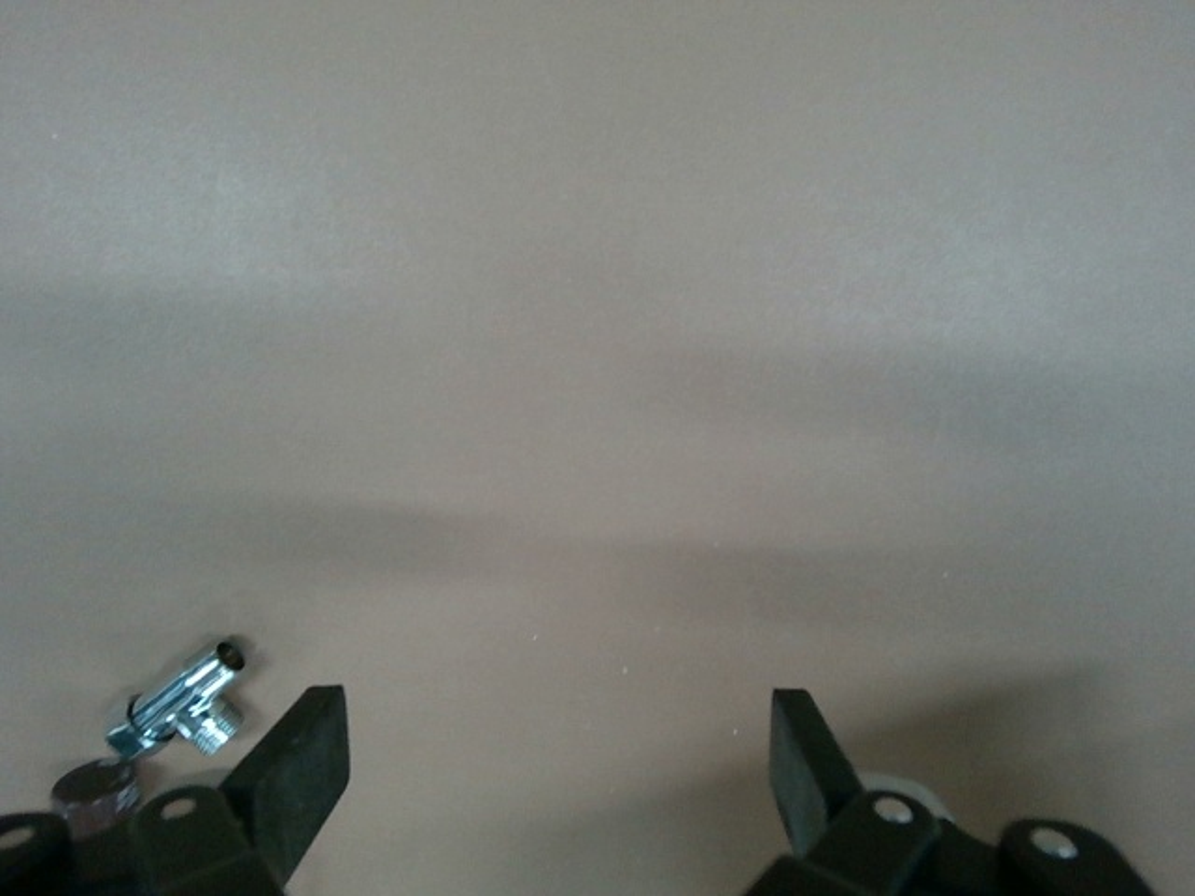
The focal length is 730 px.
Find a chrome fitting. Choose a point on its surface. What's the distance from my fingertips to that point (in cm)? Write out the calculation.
Where the fingertips would meet: at (558, 729), depth ≈ 16.4 cm
Chrome fitting: at (189, 708), depth ≈ 29.8 cm
Forward = object depth - fingertip depth = 29.8 - 16.4 = 13.4 cm
Right of the fingertips ≈ -16.1 cm
Down from the fingertips ≈ 4.3 cm
Distance = sqrt(forward^2 + right^2 + down^2) = sqrt(13.4^2 + (-16.1)^2 + 4.3^2) = 21.4 cm
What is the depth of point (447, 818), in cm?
33.1
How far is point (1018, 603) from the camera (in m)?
0.318
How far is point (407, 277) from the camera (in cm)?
28.1
